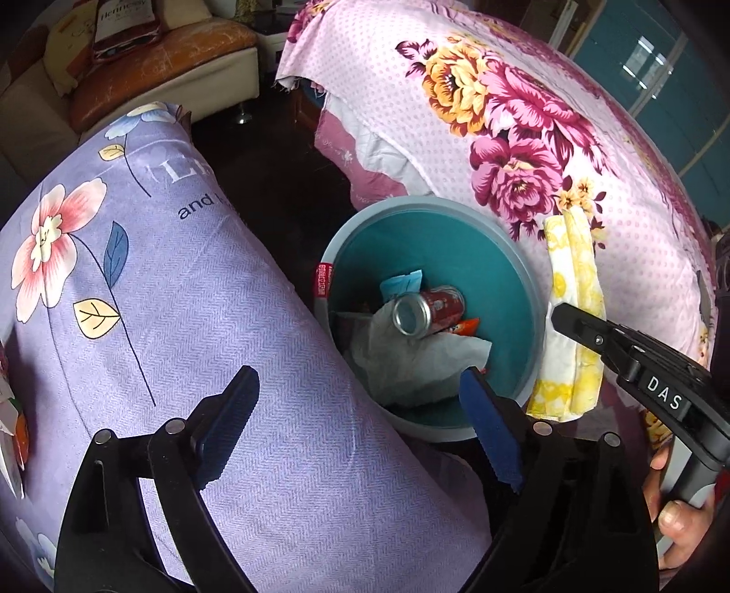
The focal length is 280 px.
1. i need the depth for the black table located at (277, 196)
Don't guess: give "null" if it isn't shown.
null
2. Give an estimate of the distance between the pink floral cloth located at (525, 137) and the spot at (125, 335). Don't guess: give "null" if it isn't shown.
16.2 inches
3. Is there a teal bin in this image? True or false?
True
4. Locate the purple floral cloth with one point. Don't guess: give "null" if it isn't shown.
(137, 292)
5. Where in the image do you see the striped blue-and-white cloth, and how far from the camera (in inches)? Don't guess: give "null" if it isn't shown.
null
